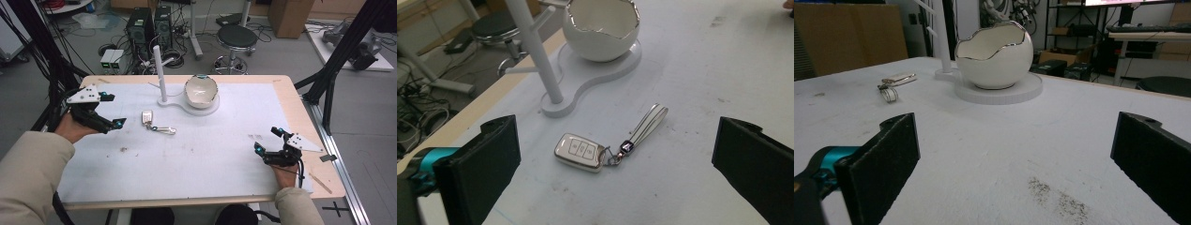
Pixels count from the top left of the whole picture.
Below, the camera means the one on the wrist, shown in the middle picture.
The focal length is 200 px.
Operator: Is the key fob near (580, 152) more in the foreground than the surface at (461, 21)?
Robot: yes
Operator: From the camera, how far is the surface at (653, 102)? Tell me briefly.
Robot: The surface at (653, 102) sits 313 millimeters from the camera.
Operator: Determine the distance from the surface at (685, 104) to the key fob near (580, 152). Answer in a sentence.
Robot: A string stretched from the surface at (685, 104) to the key fob near (580, 152) would measure 173 millimeters.
